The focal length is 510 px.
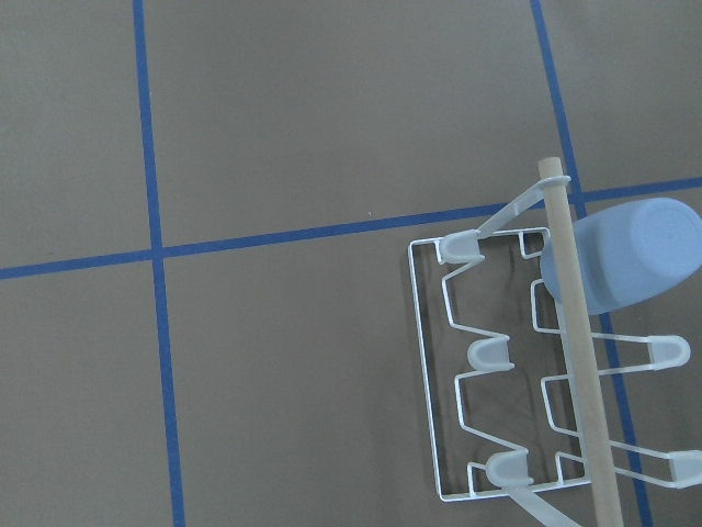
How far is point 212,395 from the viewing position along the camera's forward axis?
0.458m

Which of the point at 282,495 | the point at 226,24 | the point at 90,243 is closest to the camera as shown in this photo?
the point at 282,495

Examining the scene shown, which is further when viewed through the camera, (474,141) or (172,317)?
(474,141)

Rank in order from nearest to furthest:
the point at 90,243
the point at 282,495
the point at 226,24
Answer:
the point at 282,495 → the point at 90,243 → the point at 226,24

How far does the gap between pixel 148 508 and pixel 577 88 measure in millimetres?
565

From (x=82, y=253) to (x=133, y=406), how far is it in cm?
15.1

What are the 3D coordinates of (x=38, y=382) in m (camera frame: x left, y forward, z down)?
(0.281, 0.458, 0.105)

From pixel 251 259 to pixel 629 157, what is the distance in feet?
1.249

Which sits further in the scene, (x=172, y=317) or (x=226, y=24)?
(x=226, y=24)

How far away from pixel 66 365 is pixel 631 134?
1.904ft

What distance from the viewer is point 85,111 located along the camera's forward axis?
49.7cm

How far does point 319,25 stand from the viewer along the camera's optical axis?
1.693ft

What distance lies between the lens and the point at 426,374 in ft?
1.504

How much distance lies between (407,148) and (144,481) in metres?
0.388

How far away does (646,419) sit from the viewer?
0.461 m

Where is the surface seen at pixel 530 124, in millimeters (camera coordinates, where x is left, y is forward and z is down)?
(-177, 503, -139)

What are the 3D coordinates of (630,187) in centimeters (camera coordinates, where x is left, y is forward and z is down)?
(-27.2, 49.5, -7.6)

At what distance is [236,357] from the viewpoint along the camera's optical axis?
0.464 m

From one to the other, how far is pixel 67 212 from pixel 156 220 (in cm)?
8.5

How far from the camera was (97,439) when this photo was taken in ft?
1.480

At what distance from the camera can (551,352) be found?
0.467m

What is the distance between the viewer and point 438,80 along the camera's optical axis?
50.9 centimetres

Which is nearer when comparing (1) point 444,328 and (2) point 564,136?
(1) point 444,328
